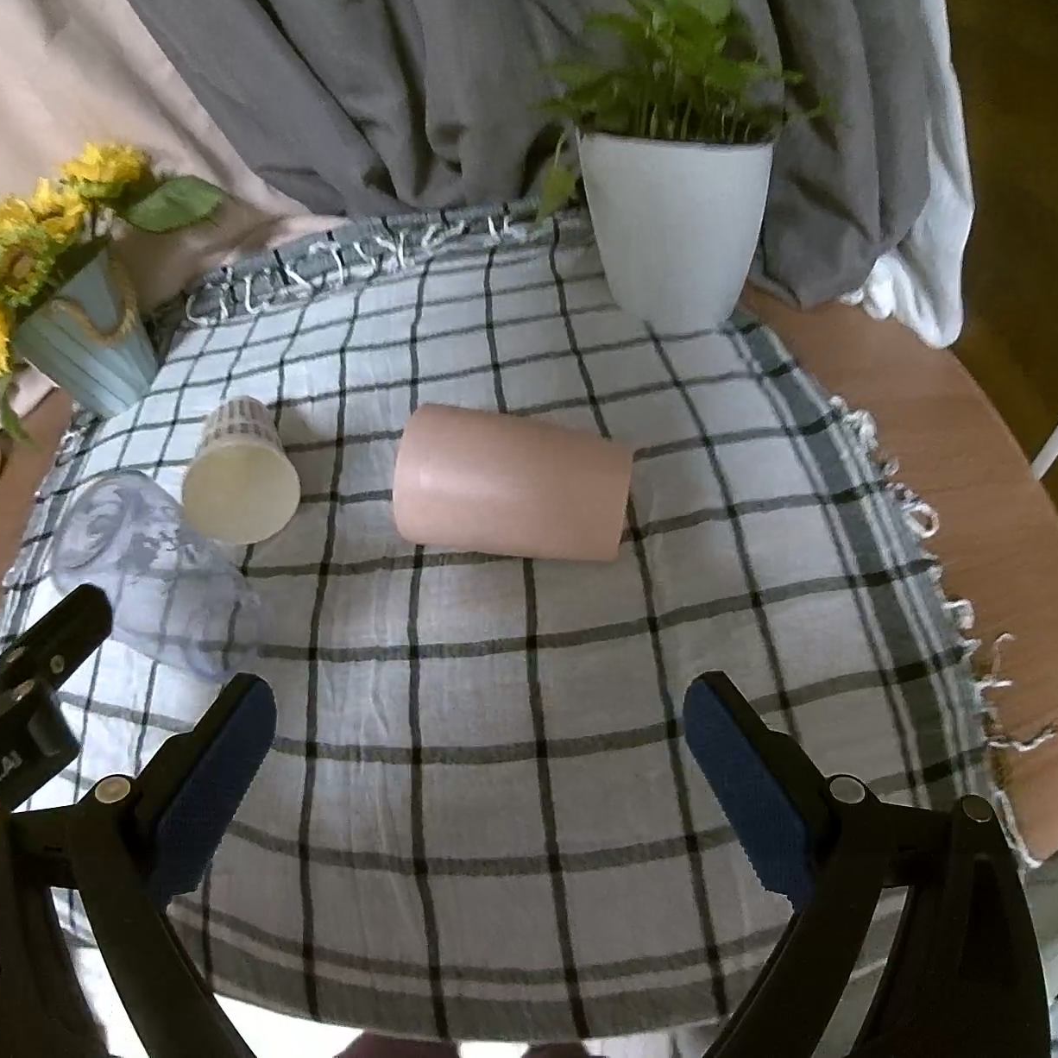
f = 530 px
> How far apart are the checked cloth at (481, 834) and the white pot at (674, 210) in real space, point to point?
About 36.4 centimetres
> Quick one: is the pink cup at (492, 483) under 15 centimetres wide? (yes/no)
Yes
> How long does the pink cup at (492, 483) measure from end to end?
About 10.5 centimetres
> How far does the pink cup at (492, 483) lie from the point of view of this shot?
About 23.7 centimetres
> what depth is the white pot at
About 27.9 centimetres
> Quick one: depth of the paper cup at (242, 491)?
About 29.4 centimetres
